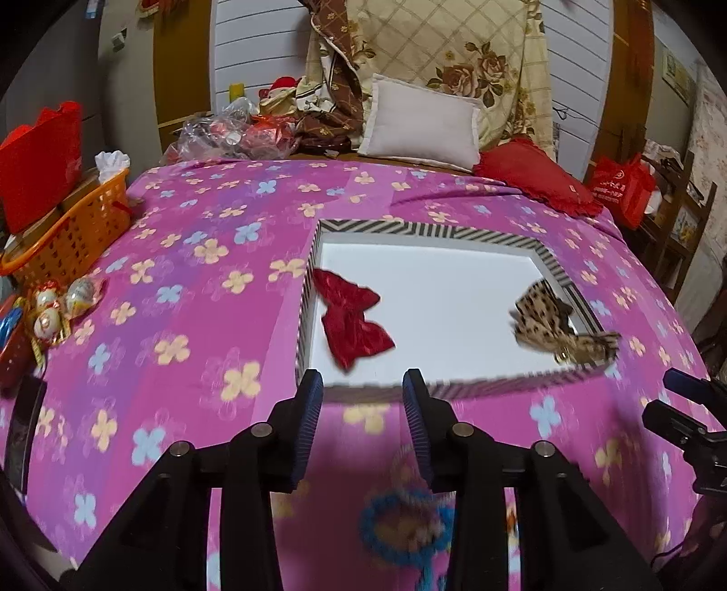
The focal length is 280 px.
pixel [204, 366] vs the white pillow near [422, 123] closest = pixel [204, 366]
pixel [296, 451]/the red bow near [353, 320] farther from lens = the red bow near [353, 320]
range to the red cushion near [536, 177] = 0.621 m
